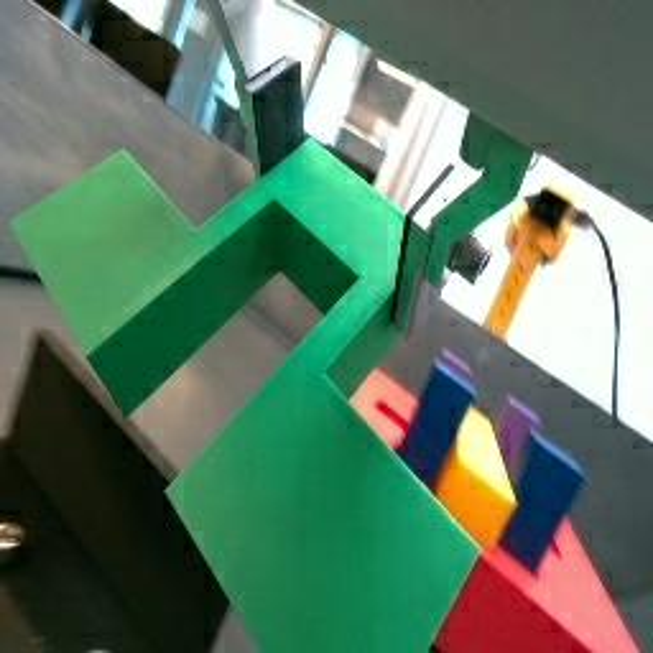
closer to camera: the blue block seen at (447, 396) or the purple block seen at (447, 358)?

blue block

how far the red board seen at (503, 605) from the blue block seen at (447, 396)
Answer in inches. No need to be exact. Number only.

4

